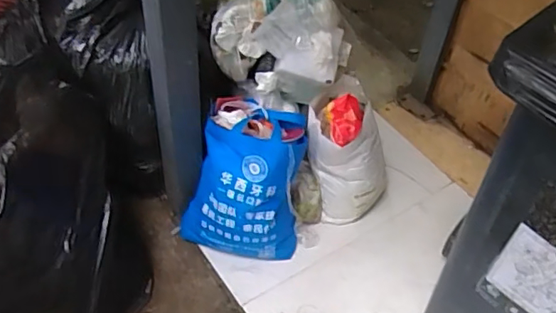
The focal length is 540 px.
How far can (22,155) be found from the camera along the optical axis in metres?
1.126

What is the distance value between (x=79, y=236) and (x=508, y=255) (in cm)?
90.0

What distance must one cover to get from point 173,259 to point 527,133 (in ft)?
3.527

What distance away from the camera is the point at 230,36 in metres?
1.568

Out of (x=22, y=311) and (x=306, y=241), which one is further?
(x=306, y=241)

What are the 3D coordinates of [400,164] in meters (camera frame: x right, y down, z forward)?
(0.433, 0.029, 1.883)

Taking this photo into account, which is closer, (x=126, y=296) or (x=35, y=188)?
(x=35, y=188)

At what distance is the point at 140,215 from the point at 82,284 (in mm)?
434

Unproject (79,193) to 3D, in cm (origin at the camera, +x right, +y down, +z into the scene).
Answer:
(-44.4, 8.4, 126.0)

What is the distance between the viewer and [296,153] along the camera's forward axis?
135.7 cm

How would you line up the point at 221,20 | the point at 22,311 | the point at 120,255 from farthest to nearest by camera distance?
the point at 221,20, the point at 120,255, the point at 22,311

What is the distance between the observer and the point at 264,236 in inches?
57.33

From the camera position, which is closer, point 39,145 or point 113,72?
point 39,145

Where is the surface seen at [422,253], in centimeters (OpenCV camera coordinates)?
(42.9, 28.7, 157.7)

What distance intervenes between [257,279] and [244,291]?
4.9 cm

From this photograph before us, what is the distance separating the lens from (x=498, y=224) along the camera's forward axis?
0.964 meters

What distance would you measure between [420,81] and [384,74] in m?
0.182

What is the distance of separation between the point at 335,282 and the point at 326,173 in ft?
1.001

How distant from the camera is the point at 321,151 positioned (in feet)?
4.935

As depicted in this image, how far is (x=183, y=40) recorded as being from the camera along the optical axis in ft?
4.399

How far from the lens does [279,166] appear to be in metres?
1.366

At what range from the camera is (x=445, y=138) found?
6.701 ft

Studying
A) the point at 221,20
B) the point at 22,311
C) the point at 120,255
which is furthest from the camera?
the point at 221,20
